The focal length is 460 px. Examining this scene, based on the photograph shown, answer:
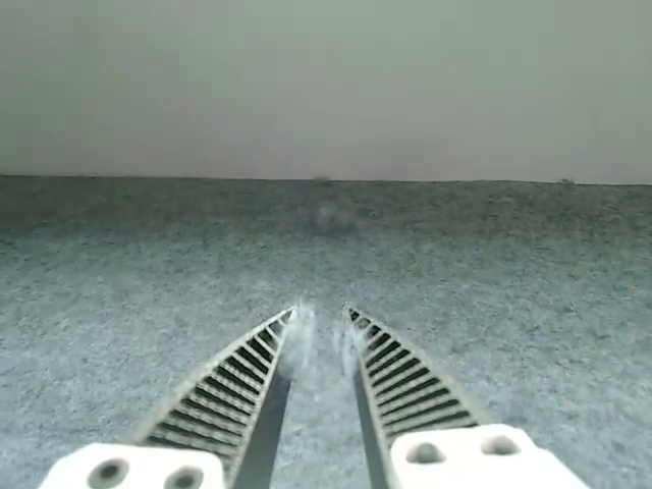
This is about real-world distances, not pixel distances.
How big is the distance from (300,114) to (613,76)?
285mm

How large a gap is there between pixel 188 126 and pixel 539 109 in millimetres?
339

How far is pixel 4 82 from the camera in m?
0.449

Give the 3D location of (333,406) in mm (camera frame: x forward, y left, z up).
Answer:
(259, -5, -93)

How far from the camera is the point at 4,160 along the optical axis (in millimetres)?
501

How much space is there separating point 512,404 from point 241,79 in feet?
1.153

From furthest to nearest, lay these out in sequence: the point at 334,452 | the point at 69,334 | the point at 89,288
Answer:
the point at 89,288
the point at 69,334
the point at 334,452

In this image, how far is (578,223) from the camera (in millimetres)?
407

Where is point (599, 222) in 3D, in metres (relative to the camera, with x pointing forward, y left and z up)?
(0.408, -0.242, 0.018)

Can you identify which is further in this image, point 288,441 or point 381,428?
point 288,441

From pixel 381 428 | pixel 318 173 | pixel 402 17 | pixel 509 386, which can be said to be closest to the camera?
pixel 381 428

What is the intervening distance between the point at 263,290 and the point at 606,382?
0.749 ft

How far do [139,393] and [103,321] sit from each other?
7.7 centimetres

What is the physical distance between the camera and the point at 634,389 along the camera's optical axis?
26.4 centimetres

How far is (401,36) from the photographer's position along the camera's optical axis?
0.402 meters

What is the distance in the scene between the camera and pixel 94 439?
0.810ft

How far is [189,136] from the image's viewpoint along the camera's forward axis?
0.470 m

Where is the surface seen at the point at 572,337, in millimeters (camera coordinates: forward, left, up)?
(298, -159, -61)

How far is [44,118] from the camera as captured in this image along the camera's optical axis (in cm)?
47.0

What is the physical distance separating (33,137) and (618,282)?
1.837 ft

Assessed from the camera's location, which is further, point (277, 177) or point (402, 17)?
point (277, 177)

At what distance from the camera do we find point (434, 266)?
0.363 m
